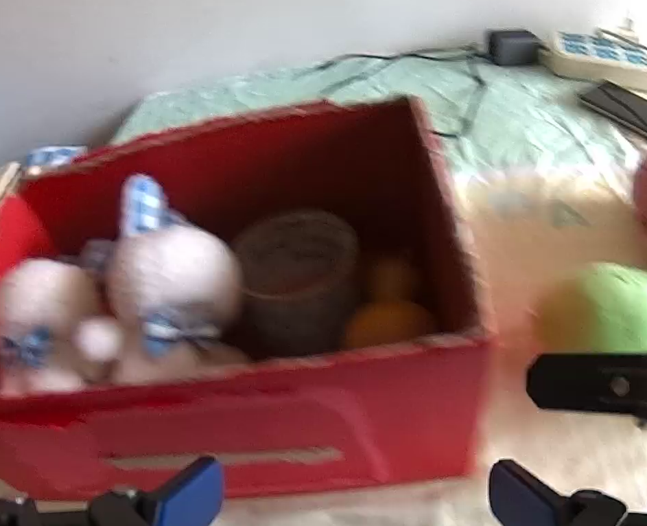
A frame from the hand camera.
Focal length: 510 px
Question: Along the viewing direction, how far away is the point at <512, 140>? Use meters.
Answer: 0.469 meters

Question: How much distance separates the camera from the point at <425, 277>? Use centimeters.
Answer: 32.2 centimeters

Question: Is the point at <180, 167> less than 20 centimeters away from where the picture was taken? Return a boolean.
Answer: False

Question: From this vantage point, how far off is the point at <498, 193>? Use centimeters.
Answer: 41.4 centimeters

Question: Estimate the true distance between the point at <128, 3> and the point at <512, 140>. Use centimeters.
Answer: 51.9 centimeters

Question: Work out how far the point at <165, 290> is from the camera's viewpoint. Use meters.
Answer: 0.246 meters

